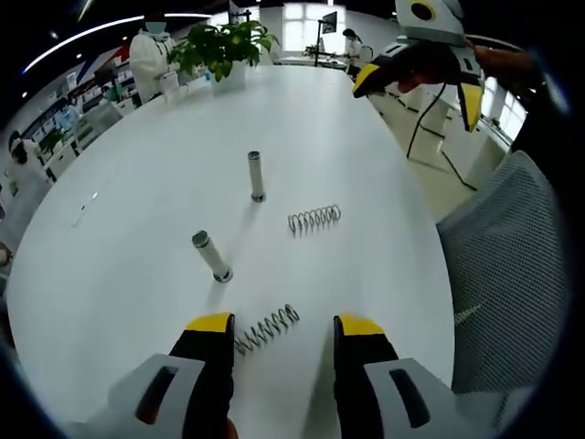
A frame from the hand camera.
Q1. What distance is the table located at 138,230 from the camera at (millimeters)?
A1. 187

Q2. Give me the depth of the spot at 129,176. (Unit: millimeters)
A2. 261

Q3. Find out if the spot at 348,210 is farther than 110 millimeters from the camera
Answer yes or no.
A3. yes

